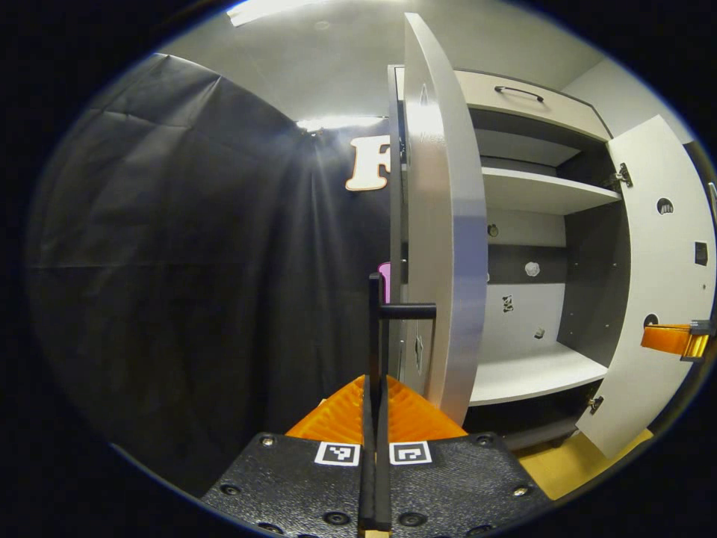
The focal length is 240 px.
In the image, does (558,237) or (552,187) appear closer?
(552,187)

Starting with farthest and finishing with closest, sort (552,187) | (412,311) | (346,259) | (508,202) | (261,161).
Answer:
(346,259), (261,161), (508,202), (552,187), (412,311)

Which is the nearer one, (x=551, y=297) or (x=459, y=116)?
(x=459, y=116)

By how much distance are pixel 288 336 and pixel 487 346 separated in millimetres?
611

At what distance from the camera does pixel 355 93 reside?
0.86 metres

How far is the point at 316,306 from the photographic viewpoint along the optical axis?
2.734 feet

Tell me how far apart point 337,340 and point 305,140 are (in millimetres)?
917

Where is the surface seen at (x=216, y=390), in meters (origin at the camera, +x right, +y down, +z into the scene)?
(-0.381, 0.357, 0.470)

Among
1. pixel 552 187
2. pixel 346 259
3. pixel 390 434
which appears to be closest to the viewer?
pixel 390 434

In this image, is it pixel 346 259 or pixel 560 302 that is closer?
pixel 560 302

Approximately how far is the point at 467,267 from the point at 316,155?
38.88 inches

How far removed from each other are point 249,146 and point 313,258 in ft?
1.62

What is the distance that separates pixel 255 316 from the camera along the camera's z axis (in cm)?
63.5

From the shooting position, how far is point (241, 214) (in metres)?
0.59

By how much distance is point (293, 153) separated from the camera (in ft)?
2.54

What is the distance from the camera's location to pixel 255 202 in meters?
0.64

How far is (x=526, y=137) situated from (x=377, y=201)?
565mm

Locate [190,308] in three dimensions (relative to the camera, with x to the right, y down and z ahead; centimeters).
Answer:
(-39.3, 10.1, 45.0)

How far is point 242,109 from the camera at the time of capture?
1.709 ft

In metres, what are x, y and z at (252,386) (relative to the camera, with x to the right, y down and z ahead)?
(-0.325, 0.393, 0.581)

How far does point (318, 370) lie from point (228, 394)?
0.38 m

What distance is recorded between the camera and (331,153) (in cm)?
89.2

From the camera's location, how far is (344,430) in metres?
0.08
